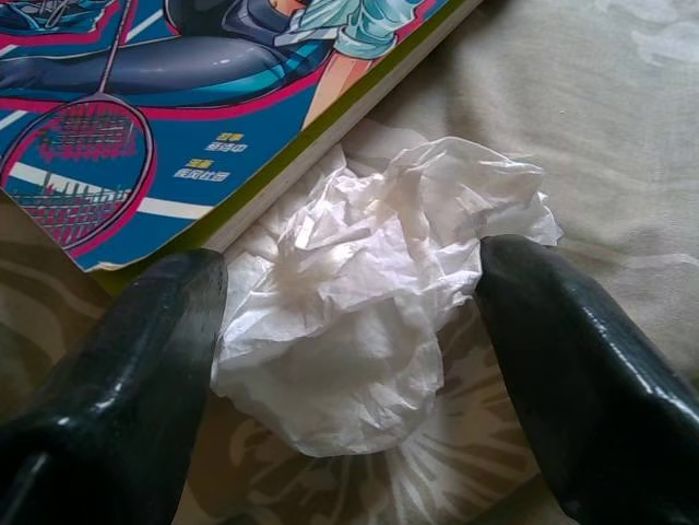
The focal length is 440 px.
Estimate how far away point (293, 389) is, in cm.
8.5
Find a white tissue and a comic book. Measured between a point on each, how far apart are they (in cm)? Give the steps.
White tissue: at (347, 278), depth ≈ 8.4 cm
Comic book: at (158, 119), depth ≈ 10.5 cm
Difference in the image plane ≈ 5.9 cm
Depth difference = 10.5 − 8.4 = 2.1 cm
Total distance = √(difference in the image plane² + depth difference²) = √(5.9² + 2.1²) = 6.3 cm
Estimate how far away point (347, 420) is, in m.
0.084
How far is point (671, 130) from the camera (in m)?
0.110
